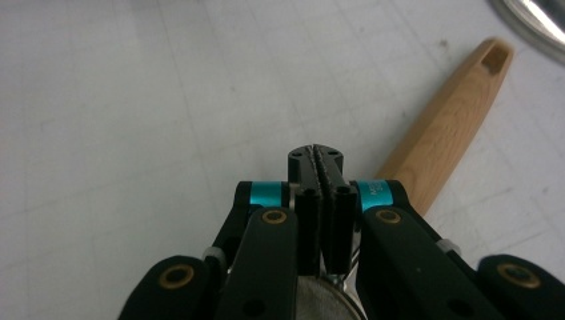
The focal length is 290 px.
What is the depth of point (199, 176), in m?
0.124
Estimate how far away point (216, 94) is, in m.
0.140
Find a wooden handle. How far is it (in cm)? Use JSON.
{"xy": [420, 163], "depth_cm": 10.8}
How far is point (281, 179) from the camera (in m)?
0.124
